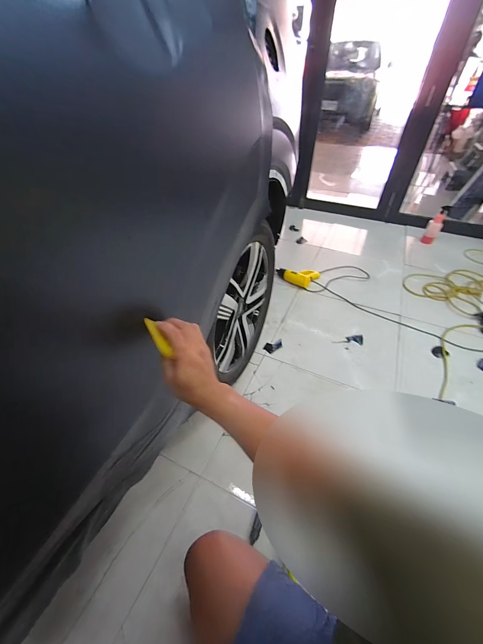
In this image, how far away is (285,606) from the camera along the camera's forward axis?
1.510 ft

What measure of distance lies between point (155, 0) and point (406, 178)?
95.16 inches

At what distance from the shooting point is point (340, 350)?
1.372 m

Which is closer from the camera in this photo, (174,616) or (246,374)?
(174,616)

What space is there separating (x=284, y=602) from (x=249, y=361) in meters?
0.871

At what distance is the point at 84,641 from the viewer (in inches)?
27.14

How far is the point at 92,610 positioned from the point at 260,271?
47.01 inches

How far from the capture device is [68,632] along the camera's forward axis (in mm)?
693

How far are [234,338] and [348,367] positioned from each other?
0.664 meters

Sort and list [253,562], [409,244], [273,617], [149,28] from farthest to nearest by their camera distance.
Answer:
[409,244]
[253,562]
[273,617]
[149,28]

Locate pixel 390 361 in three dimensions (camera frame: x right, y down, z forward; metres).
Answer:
(0.733, 0.194, 1.293)

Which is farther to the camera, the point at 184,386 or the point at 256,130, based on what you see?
the point at 256,130

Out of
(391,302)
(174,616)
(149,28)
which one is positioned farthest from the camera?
(391,302)

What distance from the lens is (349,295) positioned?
5.994 feet

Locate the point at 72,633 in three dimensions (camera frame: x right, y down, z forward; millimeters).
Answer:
(-445, 822, 693)

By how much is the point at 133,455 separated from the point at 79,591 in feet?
1.929

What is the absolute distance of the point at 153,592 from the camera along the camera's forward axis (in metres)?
0.726

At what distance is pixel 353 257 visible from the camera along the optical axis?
203.9 cm

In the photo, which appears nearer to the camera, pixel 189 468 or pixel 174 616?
pixel 174 616

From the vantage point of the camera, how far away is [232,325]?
1.000 meters

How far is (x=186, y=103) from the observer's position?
1.347 ft

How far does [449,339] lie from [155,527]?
5.173ft

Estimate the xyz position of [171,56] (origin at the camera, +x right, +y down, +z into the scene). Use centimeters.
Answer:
(-8.6, -32.8, 32.5)
